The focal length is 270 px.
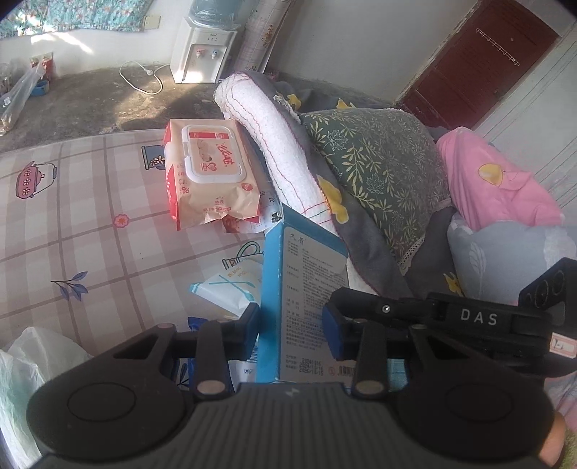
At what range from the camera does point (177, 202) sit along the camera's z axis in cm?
28.4

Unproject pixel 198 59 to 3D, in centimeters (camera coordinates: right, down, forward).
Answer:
(-49.9, -101.4, 113.5)

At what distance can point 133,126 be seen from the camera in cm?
94.5

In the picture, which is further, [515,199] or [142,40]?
[142,40]

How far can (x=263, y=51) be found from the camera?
51.26 inches

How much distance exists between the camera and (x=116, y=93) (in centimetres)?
99.3

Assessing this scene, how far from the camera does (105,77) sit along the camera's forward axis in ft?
3.32

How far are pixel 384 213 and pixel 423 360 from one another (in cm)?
33.8

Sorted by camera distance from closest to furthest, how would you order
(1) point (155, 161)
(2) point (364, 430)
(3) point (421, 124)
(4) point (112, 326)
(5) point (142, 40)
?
(2) point (364, 430) → (4) point (112, 326) → (1) point (155, 161) → (3) point (421, 124) → (5) point (142, 40)

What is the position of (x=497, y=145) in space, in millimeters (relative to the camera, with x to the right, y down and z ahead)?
(1812, -892, 1718)

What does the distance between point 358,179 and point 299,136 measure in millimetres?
107

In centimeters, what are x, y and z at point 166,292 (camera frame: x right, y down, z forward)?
(-14.2, 5.2, 28.0)

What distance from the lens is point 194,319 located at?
26.5 cm

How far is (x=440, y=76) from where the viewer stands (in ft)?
6.36

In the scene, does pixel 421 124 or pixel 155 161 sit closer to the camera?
pixel 155 161

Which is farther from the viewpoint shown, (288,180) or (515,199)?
(515,199)

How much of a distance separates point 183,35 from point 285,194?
4.585ft

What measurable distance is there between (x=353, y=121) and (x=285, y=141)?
0.515 ft

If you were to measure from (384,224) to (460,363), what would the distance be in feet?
1.09

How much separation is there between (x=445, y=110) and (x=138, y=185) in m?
2.71

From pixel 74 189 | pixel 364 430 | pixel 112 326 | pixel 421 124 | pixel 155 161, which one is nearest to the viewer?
pixel 364 430

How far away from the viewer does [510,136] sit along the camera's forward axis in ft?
5.21

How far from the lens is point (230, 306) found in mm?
247
